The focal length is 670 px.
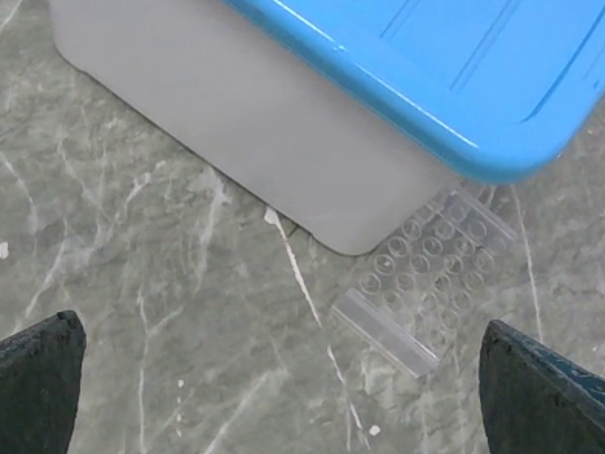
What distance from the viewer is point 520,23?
34.1cm

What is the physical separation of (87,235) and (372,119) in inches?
7.93

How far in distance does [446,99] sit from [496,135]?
0.028 metres

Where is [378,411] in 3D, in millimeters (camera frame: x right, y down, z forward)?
(50, 121, 433)

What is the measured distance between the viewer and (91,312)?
40.5 centimetres

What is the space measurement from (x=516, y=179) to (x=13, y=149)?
1.034ft

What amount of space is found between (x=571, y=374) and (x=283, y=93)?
0.930ft

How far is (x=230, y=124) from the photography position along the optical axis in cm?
42.0

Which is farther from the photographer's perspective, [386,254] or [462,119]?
[386,254]

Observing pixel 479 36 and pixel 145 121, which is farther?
pixel 145 121

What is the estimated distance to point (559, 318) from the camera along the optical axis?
51.4cm

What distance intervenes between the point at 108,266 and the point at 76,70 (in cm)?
15.3

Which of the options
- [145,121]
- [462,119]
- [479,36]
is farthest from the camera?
[145,121]

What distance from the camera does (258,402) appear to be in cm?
41.1

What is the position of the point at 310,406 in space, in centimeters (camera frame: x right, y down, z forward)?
(0.6, 11.5, 42.1)

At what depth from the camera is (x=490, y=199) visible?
1.790 ft

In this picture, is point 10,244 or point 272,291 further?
point 272,291

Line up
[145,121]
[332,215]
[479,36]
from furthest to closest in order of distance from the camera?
1. [145,121]
2. [332,215]
3. [479,36]

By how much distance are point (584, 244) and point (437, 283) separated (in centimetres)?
15.3

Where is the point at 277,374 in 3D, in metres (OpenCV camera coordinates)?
(-0.016, 0.094, 0.423)

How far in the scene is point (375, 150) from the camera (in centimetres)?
36.2

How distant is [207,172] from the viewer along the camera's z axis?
475 millimetres

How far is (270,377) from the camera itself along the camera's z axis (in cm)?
42.1
